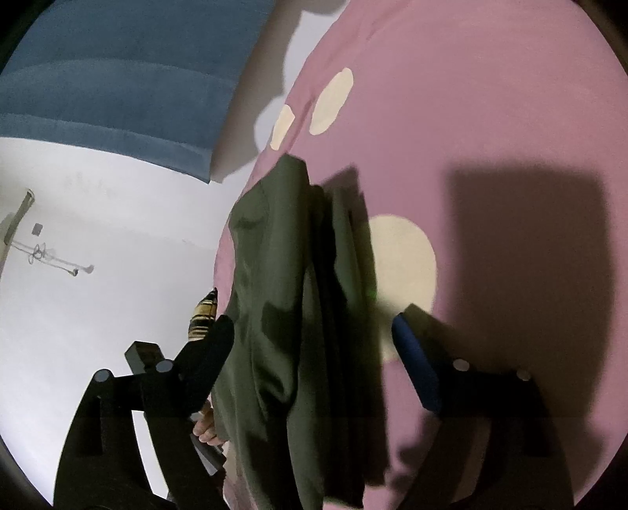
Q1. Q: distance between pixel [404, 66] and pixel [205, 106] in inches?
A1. About 21.9 in

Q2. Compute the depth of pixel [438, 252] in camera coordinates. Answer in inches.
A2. About 4.1 in

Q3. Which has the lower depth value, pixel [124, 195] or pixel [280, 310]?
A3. Pixel [280, 310]

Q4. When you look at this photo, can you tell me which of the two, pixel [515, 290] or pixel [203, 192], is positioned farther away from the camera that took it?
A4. Pixel [203, 192]

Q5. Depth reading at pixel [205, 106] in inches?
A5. About 19.6 in

